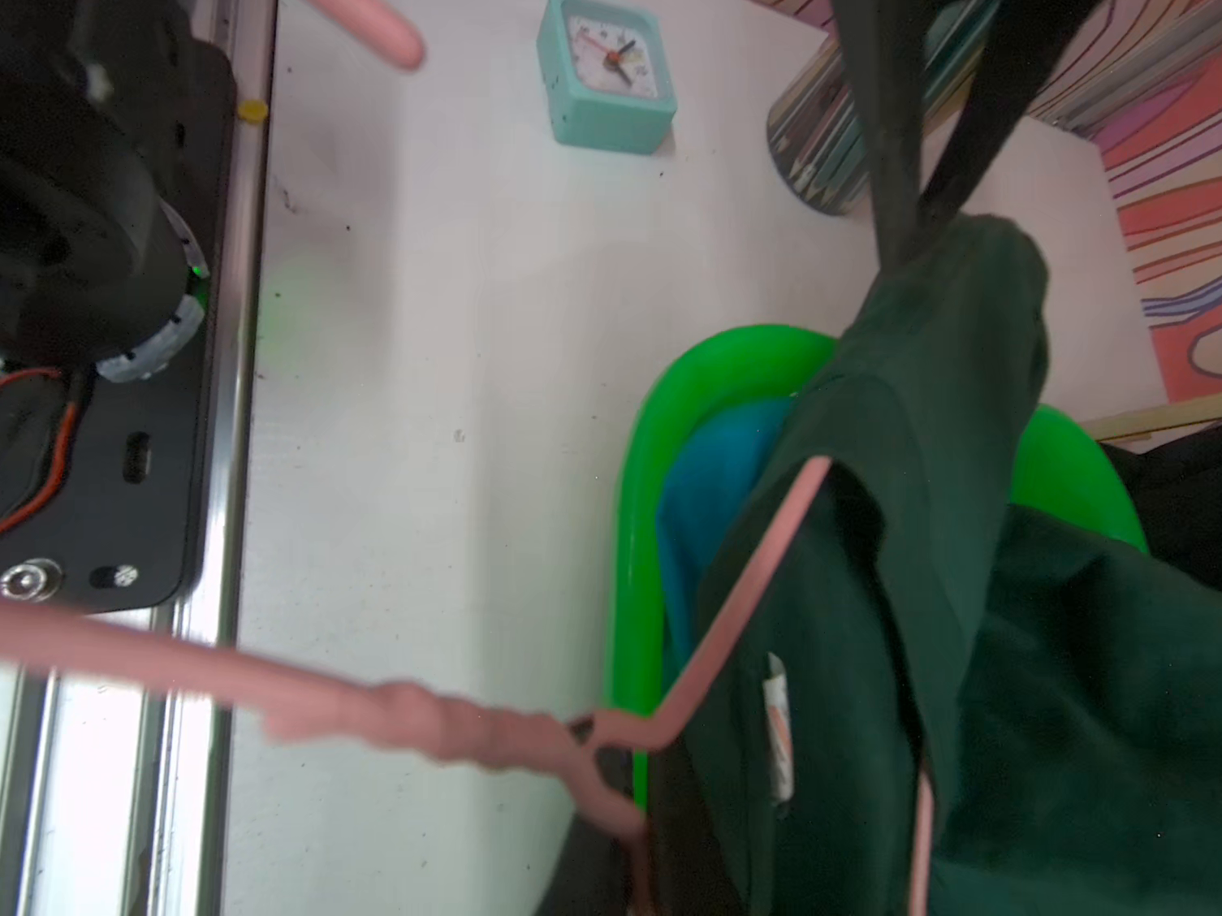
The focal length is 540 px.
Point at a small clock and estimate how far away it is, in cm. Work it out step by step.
Position in the image: (599, 41)
Endpoints: (541, 64), (671, 81)
Apparent span = sqrt((671 - 541)**2 + (81 - 64)**2) = 131 px
True span ~ 6.7 cm
Depth = focal length * true span / apparent span = 540 * 6.7 / 131 = 27.6 cm
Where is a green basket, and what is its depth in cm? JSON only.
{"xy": [745, 365], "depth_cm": 18.5}
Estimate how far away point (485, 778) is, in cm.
21.2
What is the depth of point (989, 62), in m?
0.12
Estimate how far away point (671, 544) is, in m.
0.15
